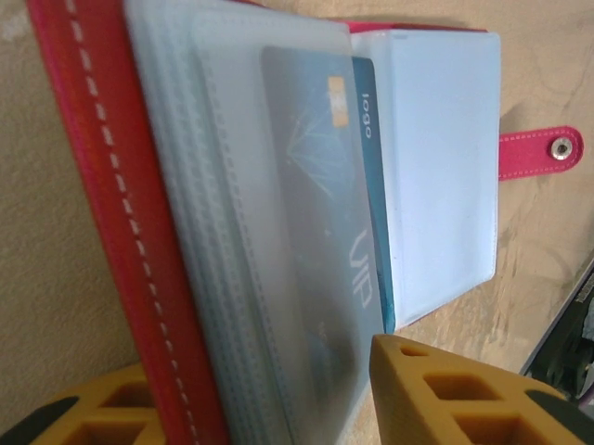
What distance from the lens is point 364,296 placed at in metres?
0.095

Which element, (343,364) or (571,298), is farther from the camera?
(571,298)

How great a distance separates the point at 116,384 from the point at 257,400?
0.029 meters

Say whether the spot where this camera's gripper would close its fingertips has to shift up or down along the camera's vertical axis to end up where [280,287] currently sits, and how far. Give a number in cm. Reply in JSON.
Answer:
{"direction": "up", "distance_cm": 2.2}

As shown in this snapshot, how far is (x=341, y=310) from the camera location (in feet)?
0.279

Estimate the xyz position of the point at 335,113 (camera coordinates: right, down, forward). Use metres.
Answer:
(0.009, -0.024, 0.081)

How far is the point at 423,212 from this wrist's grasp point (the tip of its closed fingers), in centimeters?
6.3

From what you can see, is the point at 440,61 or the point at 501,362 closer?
the point at 440,61

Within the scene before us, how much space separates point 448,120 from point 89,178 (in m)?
0.112

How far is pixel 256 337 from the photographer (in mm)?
62

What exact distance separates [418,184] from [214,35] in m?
0.084

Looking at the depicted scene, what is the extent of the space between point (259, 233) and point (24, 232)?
4.3 centimetres

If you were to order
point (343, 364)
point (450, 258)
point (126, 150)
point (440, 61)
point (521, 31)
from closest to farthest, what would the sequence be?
point (126, 150) < point (343, 364) < point (440, 61) < point (450, 258) < point (521, 31)

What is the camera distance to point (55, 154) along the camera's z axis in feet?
0.218

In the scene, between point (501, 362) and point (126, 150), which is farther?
point (501, 362)

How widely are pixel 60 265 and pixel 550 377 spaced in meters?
0.331

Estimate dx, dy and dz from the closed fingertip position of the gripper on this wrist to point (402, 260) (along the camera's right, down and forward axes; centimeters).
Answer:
(3.5, -2.1, 2.6)

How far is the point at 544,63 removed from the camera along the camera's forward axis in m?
0.195

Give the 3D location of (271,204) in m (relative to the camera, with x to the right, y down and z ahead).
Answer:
(-0.004, -0.003, 0.064)

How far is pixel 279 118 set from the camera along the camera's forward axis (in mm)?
66

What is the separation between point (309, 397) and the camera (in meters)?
0.075

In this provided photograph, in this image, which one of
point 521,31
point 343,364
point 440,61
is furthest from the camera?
point 521,31

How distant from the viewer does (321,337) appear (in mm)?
78

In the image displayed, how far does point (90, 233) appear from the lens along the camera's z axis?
72 mm

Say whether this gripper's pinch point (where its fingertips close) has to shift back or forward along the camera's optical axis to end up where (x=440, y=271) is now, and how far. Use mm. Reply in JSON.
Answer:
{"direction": "forward", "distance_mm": 38}

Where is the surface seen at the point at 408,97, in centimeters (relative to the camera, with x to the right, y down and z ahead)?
(3.5, -3.7, 10.8)

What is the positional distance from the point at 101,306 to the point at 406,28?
112 millimetres
